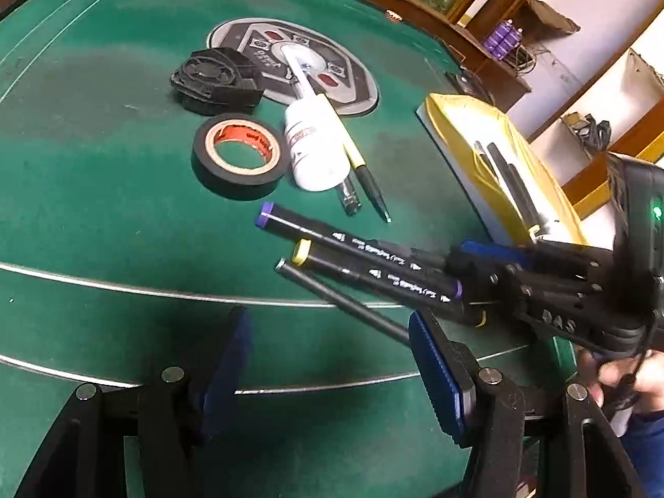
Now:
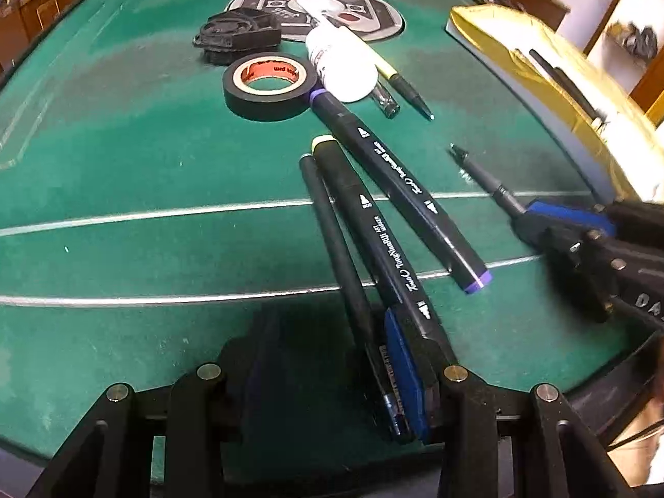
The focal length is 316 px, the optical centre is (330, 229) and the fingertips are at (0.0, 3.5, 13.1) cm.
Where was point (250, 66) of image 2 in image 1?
[224, 127]
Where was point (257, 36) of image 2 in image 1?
[238, 94]
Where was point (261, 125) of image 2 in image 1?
[225, 203]
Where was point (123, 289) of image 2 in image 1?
[70, 362]
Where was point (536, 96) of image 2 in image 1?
[485, 199]
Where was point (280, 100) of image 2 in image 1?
[250, 183]
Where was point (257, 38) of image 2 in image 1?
[238, 95]
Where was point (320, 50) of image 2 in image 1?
[300, 131]
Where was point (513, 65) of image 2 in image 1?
[473, 167]
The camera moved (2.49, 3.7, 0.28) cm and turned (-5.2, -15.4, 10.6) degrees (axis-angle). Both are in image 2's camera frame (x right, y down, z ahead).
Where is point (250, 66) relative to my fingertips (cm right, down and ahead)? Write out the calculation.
Match in image 1: (224, 127)
Lens distortion: too large to triangulate
Depth by eye ≈ 18.5 cm
Right of the camera ≈ -5.3 cm
Down from the camera ≈ -10.8 cm
Offset = (right, down, depth) - fingertips = (-5.3, -10.8, 18.5) - (0.0, 3.5, 13.1) = (-5.3, -14.3, 5.4) cm
Would the fingertips close on that exact spot? no
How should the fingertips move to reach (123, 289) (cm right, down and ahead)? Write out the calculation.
Match in image 1: (70, 362)
Lens distortion: too large to triangulate
Depth by eye ≈ 12.1 cm
Right of the camera ≈ -9.5 cm
Down from the camera ≈ 2.7 cm
Offset = (right, down, depth) - fingertips = (-9.5, 2.7, 12.1) - (0.0, 3.5, 13.1) = (-9.5, -0.8, -1.0) cm
Would the fingertips close on that exact spot? no
